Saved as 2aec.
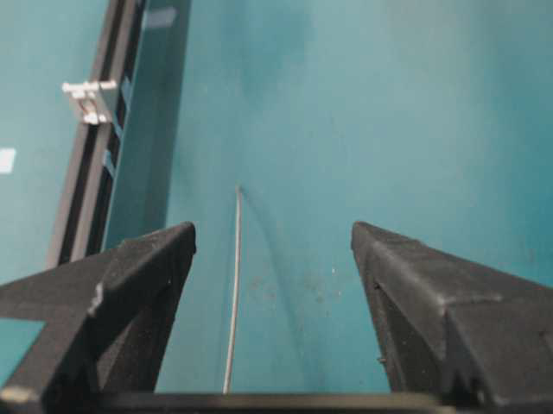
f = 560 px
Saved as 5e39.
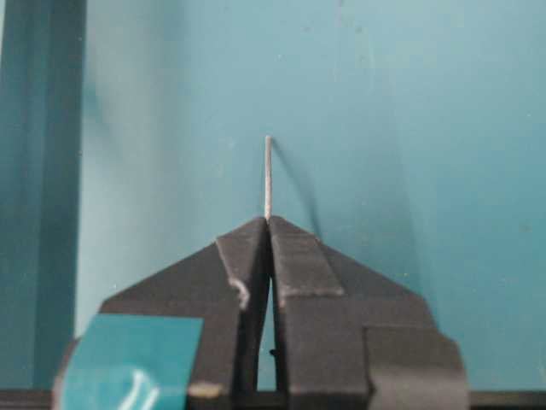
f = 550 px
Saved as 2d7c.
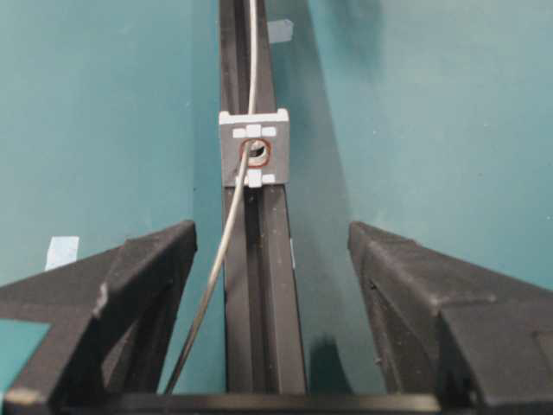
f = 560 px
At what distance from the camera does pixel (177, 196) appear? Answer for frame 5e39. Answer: Around 20.1 cm.
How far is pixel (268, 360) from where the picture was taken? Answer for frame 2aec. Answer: Around 28.0 cm.
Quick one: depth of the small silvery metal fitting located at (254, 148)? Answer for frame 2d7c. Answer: Around 16.2 cm.
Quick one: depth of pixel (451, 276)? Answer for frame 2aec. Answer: Around 9.4 cm.
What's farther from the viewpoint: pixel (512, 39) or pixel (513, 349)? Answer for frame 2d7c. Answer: Pixel (512, 39).
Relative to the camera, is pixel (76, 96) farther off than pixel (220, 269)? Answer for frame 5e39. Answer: Yes.
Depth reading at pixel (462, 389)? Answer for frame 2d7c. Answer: Around 7.2 cm.
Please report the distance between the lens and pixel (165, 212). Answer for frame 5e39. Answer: Around 20.0 cm.
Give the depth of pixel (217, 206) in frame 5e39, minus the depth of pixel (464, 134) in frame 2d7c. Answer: -3.2 cm.
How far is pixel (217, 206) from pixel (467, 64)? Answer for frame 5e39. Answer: Around 10.5 cm.
